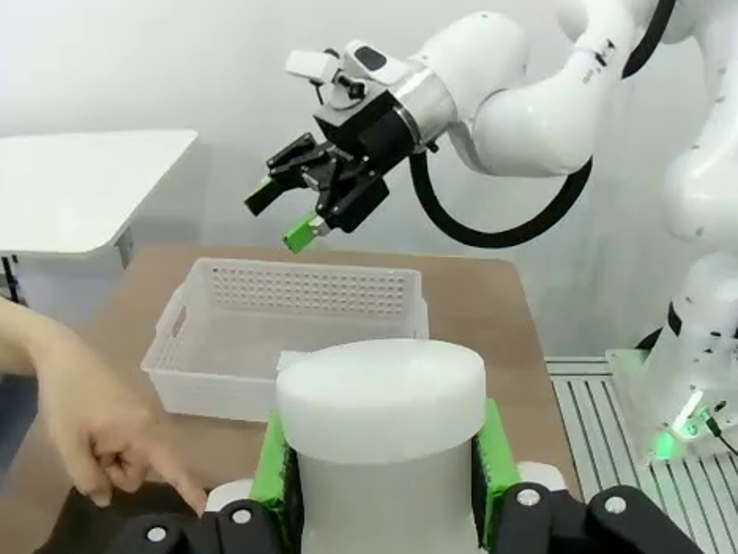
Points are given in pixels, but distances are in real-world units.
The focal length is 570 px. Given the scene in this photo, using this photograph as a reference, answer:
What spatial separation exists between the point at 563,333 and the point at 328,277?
48.37 inches

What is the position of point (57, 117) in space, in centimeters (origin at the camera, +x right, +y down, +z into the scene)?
(-85.4, -43.9, 137.4)

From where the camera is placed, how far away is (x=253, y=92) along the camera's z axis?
1.334m

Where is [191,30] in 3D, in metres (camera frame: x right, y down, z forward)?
(-0.424, -0.591, 1.246)

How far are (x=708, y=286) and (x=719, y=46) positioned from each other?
316mm

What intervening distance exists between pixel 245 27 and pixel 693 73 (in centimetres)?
112.7

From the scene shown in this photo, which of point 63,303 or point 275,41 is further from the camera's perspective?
point 63,303

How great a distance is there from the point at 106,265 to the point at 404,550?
5.211 feet

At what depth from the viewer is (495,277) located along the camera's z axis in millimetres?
821

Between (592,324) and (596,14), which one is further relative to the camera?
(592,324)

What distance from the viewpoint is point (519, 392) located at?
2.073ft

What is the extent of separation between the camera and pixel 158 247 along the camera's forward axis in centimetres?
86.7

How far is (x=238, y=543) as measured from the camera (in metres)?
0.095

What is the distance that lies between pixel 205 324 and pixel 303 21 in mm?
839

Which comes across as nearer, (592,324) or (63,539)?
(63,539)

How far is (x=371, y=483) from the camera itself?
11.9 cm

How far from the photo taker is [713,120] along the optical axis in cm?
62.0

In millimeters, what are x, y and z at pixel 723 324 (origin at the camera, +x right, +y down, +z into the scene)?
(470, 62, 659)

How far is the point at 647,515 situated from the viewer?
0.307 ft

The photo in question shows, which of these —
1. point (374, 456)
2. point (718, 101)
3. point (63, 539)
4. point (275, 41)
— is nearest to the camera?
point (374, 456)

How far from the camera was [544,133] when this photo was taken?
1.692 feet

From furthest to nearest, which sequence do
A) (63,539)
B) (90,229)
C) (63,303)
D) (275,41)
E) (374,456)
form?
(63,303), (275,41), (90,229), (63,539), (374,456)

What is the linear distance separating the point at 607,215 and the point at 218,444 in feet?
4.264
